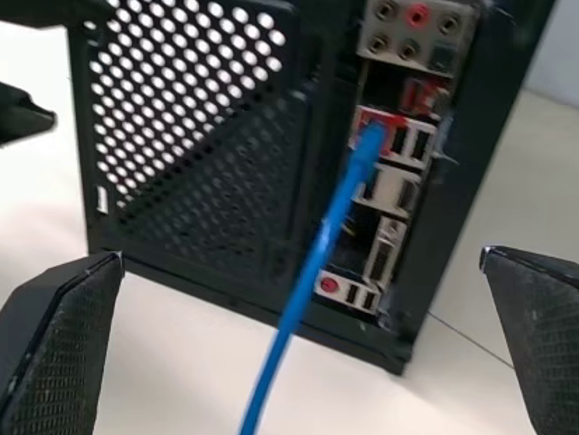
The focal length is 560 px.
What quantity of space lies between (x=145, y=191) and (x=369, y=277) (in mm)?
120

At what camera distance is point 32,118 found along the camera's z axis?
20.0 centimetres

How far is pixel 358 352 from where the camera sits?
11.59 inches

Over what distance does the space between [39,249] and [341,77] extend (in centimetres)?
21.5

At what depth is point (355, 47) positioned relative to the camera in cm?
20.9

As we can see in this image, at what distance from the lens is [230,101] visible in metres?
0.233

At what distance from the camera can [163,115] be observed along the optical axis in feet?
0.818

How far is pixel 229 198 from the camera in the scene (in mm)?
264

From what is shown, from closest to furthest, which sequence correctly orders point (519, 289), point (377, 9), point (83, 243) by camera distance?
point (519, 289) < point (377, 9) < point (83, 243)

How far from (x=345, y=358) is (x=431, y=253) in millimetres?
84

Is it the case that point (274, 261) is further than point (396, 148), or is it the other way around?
point (274, 261)

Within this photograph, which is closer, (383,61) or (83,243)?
(383,61)

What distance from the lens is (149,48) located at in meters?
0.230

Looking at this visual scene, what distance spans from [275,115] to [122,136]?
83 mm

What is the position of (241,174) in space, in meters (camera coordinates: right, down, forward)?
(-0.022, -0.019, 0.254)

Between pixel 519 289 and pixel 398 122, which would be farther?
pixel 398 122

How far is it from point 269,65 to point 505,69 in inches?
3.37

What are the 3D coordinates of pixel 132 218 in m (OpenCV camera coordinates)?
(-0.085, 0.001, 0.296)

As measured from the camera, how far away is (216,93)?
0.233m

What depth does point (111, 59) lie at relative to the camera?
0.782 feet

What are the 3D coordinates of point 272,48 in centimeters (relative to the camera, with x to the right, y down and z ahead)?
(-0.7, -6.5, 21.4)

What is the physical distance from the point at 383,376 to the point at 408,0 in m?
0.184

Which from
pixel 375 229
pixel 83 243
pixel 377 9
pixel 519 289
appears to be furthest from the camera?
pixel 83 243
